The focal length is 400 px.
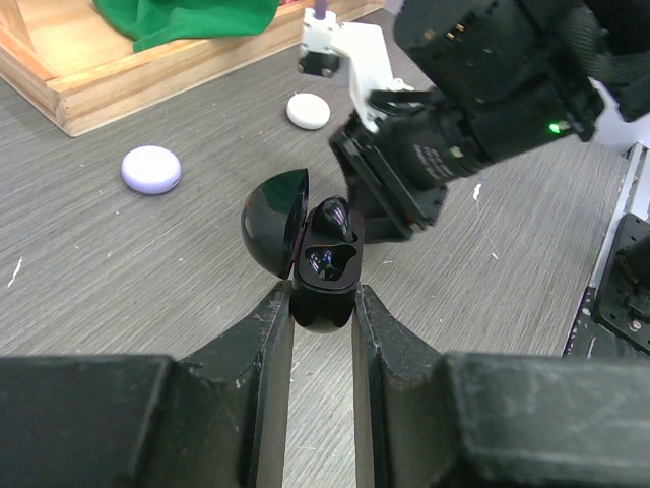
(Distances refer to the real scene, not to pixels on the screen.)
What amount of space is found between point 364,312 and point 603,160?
2.074 ft

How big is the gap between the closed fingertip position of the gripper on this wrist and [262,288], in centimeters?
18.4

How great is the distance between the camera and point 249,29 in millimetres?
427

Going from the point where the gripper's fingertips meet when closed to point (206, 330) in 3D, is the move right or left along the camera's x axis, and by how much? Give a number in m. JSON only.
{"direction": "left", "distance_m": 0.086}

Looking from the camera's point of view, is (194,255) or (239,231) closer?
(194,255)

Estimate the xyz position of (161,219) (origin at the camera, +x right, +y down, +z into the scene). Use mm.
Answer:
(-140, -23, 339)

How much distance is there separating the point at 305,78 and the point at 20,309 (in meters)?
0.396

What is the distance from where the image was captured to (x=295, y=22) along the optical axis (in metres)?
0.517

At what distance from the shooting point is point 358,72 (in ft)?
0.856

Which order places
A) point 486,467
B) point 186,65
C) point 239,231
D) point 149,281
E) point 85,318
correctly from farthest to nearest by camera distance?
point 186,65, point 239,231, point 149,281, point 85,318, point 486,467

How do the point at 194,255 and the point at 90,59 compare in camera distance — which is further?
the point at 90,59

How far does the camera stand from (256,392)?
7.0cm

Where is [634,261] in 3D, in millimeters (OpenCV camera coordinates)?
(331, 17, 421)

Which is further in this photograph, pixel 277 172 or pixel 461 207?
pixel 461 207

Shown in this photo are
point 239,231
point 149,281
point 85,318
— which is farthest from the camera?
point 239,231

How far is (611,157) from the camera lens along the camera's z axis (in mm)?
591

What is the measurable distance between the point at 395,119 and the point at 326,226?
0.171 meters

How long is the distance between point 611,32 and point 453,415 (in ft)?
0.738

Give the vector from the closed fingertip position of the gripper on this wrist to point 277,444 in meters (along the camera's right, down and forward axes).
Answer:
(-0.010, 0.035, -0.046)

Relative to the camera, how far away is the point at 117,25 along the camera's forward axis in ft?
1.500

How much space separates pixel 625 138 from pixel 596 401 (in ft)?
2.575

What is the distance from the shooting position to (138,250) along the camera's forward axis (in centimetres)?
31.7

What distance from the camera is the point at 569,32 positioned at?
18.4 centimetres

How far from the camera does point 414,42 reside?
7.24 inches

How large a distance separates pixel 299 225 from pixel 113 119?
34.9 cm

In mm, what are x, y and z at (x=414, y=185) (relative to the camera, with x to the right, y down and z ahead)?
(64, -43, 284)

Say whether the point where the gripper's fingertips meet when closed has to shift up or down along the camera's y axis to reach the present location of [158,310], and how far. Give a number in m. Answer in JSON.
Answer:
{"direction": "down", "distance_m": 0.031}
